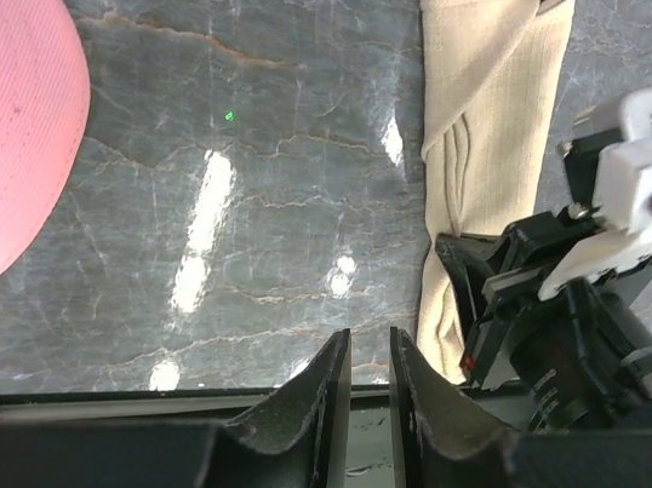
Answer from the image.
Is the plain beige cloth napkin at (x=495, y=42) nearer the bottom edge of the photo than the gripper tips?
No
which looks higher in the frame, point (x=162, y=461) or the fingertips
The fingertips
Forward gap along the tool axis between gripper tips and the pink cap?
Roughly 2.5in
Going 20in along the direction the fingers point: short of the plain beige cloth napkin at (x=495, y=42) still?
No
